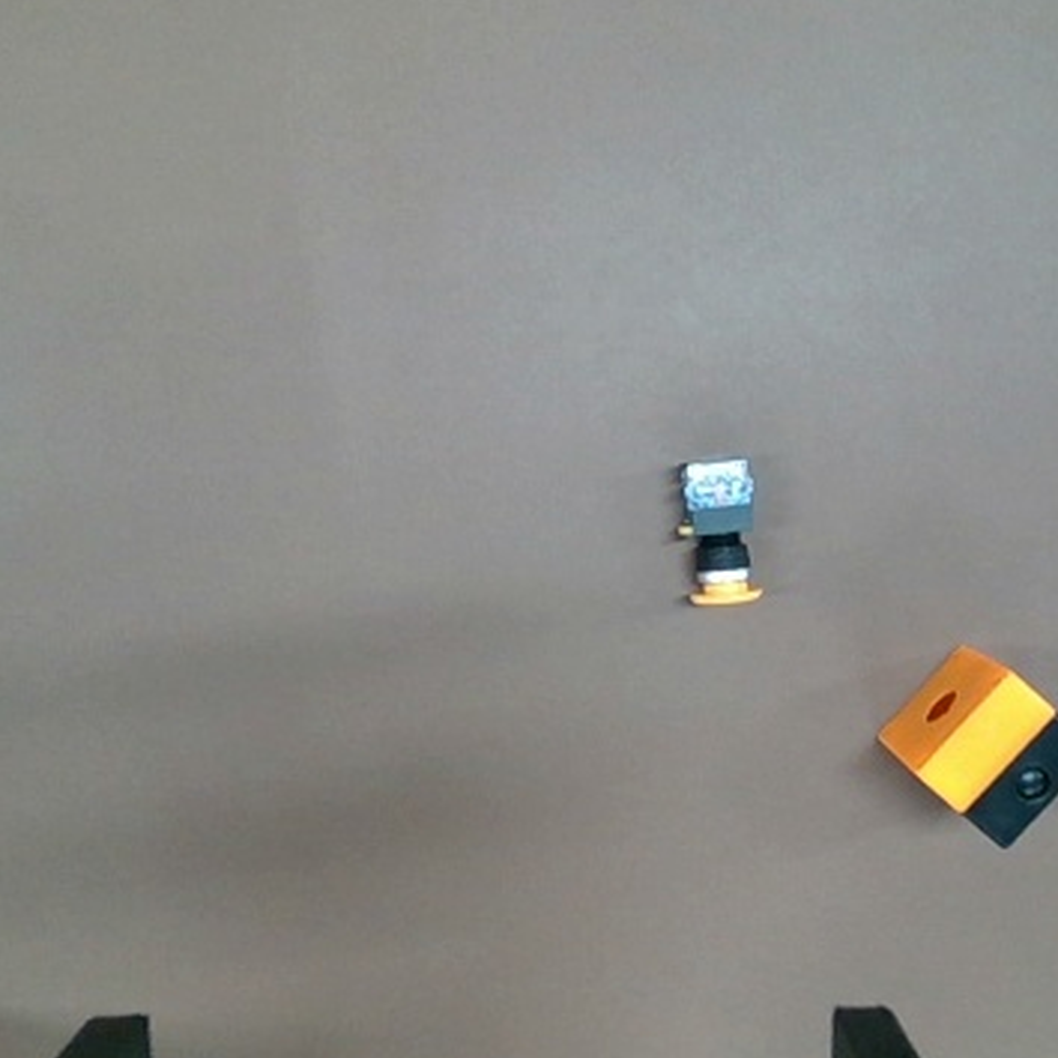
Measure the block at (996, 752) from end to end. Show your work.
Real span ≈ 9.2 cm
Opposite edges: (922, 684), (1050, 802)
Span in the image = √((1050 − 922)² + (802 − 684)²) = 174 px
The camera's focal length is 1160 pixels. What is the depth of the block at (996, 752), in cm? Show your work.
Distance = focal length × real span ÷ span in the image = 1160 × 9.2 ÷ 174 = 61.3 cm
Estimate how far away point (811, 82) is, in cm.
60.1
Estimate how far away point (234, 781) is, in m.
0.663
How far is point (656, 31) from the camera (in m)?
0.596
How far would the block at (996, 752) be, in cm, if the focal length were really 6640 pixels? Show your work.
Distance = focal length × real span ÷ span in the image = 6640 × 9.2 ÷ 174 = 351.1 cm
